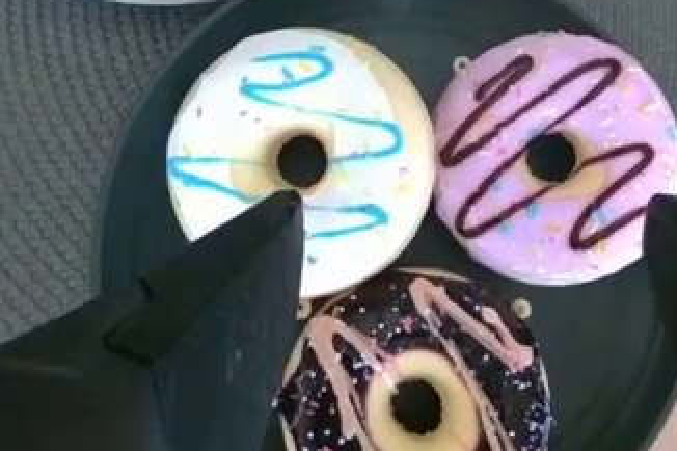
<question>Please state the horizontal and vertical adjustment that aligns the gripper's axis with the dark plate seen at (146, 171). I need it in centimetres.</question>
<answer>left: 9.7 centimeters; down: 3.2 centimeters</answer>
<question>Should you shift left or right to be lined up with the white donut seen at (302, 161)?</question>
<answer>left</answer>
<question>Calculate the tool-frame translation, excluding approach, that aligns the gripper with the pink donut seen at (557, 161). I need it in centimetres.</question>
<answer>right: 3.7 centimeters; down: 3.1 centimeters</answer>
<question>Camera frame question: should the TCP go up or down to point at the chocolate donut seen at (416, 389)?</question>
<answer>down</answer>
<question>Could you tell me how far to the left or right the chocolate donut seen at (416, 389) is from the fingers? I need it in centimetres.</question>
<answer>left: 1.0 centimeters</answer>
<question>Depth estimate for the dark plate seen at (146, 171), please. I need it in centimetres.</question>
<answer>about 21.5 centimeters</answer>
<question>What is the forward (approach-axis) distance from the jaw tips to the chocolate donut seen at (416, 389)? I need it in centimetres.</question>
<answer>about 6.5 centimeters</answer>
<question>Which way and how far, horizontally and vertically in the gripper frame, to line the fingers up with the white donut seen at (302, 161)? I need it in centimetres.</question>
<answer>left: 4.5 centimeters; down: 2.6 centimeters</answer>
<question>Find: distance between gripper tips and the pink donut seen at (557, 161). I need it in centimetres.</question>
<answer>about 11.9 centimeters</answer>
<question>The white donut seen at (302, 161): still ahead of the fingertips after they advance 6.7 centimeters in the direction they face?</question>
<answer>yep</answer>
